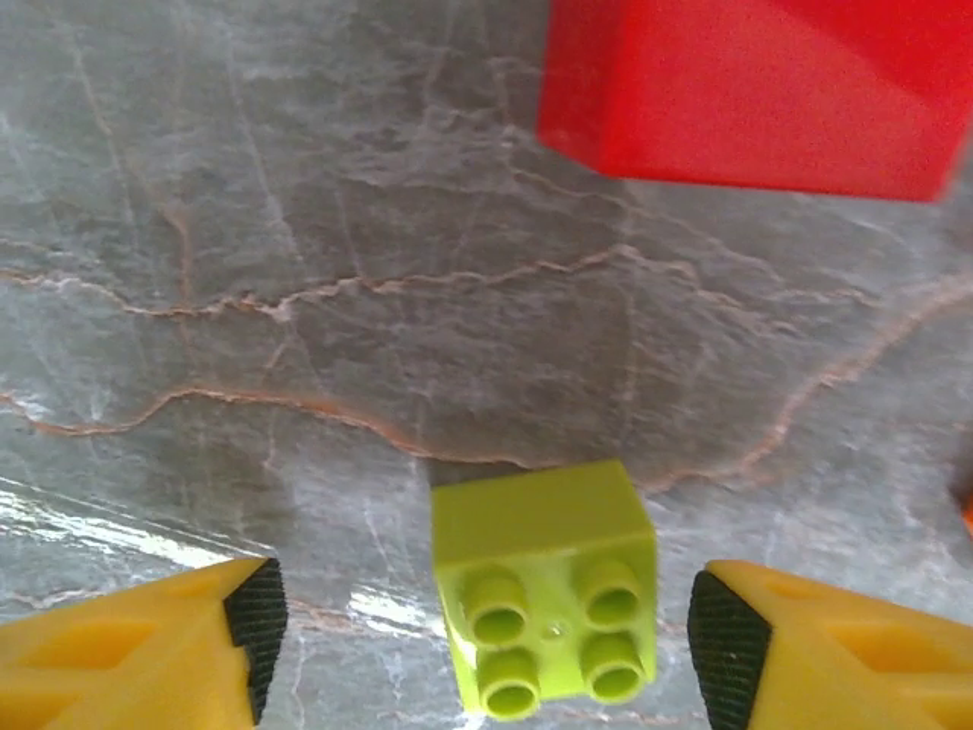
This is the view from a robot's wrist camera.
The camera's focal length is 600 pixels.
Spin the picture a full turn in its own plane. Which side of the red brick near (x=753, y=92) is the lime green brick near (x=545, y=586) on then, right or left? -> left
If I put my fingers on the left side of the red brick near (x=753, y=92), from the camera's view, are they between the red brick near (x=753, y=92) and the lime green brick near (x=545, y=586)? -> yes
